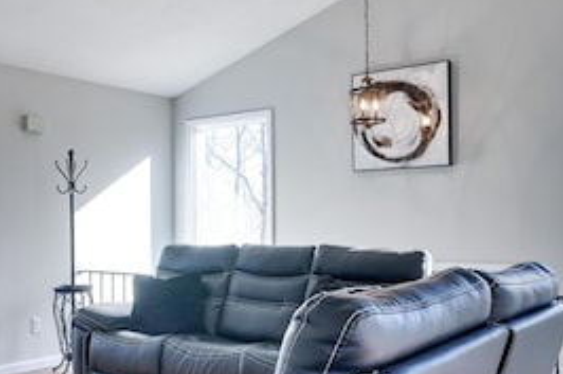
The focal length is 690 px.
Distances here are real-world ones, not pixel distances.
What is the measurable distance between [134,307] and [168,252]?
24.7 inches

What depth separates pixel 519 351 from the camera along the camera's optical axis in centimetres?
179

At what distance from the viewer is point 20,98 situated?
543 cm

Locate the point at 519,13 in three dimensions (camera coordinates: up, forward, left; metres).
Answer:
(1.22, 5.25, -1.66)

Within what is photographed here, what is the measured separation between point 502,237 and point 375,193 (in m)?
1.06

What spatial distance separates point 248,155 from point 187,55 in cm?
110

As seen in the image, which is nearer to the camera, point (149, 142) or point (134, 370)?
point (134, 370)

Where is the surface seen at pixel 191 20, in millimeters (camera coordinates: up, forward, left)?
(1329, 5565, 735)

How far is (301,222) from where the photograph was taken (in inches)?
244

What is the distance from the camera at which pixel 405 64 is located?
573 centimetres

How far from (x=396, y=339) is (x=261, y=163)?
5.31 m

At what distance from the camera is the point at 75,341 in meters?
4.39

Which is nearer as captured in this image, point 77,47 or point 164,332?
point 164,332

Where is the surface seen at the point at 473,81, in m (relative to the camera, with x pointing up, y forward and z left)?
(0.78, 5.43, -1.39)

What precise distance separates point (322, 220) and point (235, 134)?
50.9 inches

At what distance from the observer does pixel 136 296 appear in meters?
4.42

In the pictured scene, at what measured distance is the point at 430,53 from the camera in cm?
563

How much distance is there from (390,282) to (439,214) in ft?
5.49

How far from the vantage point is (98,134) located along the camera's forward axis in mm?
6122

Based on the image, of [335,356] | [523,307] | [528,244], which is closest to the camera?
[335,356]

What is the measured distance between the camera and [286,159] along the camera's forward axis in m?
6.28

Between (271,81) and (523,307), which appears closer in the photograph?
(523,307)

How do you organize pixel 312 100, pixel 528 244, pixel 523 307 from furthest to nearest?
pixel 312 100 > pixel 528 244 > pixel 523 307
